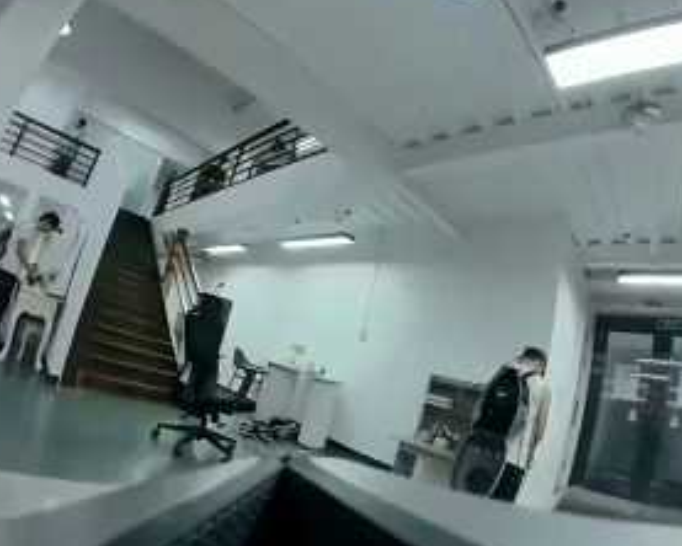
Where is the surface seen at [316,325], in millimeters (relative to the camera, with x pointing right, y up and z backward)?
(-274, -607, -4213)

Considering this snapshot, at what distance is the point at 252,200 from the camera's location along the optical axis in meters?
3.907

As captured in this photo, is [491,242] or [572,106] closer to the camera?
[572,106]

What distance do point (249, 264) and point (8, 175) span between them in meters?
3.736

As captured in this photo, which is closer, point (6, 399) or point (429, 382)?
point (6, 399)

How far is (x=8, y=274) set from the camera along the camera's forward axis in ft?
9.128

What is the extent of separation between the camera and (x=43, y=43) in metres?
1.118

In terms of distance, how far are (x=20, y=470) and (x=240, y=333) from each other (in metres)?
3.775

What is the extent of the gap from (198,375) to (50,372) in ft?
5.234

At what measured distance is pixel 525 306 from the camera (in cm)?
300.1

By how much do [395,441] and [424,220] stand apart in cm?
217.9

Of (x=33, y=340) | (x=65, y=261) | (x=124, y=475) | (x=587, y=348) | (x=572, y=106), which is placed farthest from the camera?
(x=587, y=348)

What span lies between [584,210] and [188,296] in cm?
389.4

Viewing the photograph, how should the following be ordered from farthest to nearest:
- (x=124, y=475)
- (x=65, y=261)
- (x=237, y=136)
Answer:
(x=237, y=136)
(x=65, y=261)
(x=124, y=475)

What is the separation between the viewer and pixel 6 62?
100.3 cm

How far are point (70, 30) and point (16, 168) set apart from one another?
224.3cm

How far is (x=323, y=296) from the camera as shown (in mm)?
4306

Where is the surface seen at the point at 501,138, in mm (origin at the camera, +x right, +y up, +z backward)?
(1001, 823, -2196)

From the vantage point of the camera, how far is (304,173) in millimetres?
3471

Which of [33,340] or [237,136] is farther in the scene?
[237,136]

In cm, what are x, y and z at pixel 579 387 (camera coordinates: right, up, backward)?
(306.3, -141.6, -432.0)

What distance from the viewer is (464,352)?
3176mm

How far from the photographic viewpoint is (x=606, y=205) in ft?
8.889
